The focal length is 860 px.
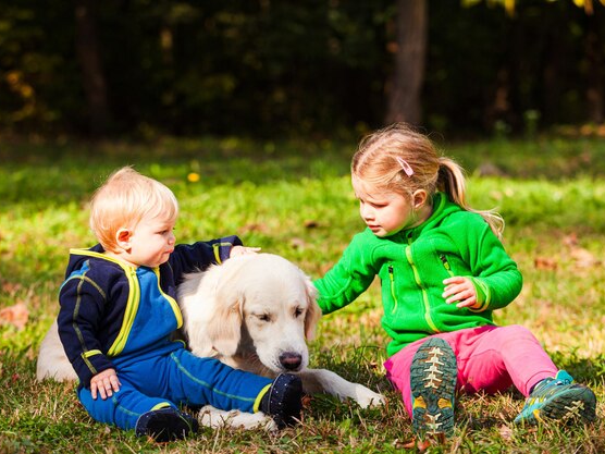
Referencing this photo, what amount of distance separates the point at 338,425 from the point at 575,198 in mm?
6457

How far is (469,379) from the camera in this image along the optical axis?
373 cm

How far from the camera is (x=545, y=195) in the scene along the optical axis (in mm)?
9267

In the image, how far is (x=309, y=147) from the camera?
1797 centimetres

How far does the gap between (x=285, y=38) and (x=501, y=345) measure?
1690 cm

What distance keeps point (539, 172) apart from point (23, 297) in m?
8.15

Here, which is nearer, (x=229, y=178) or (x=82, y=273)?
(x=82, y=273)

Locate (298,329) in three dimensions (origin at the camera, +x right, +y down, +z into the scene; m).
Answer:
(-0.02, 0.41, 3.46)

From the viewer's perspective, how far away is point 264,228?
25.6 ft

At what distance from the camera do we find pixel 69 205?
906 centimetres

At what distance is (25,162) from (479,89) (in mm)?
14511

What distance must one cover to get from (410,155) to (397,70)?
13424 mm

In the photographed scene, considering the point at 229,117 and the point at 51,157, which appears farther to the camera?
the point at 229,117

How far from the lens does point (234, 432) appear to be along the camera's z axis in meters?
3.30

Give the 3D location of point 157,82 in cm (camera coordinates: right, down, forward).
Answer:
(-382, -381, 2260)

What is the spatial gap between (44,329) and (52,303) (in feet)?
1.72

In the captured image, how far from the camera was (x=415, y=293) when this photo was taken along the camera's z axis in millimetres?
3928

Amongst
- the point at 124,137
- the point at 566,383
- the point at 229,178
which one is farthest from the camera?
the point at 124,137

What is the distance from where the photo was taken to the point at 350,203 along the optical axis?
890cm

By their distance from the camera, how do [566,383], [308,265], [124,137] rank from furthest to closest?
[124,137] → [308,265] → [566,383]

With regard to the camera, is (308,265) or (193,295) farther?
(308,265)

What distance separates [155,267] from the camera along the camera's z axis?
3.70 m

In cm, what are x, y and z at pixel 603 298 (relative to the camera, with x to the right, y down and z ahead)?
(199, 48, 573)
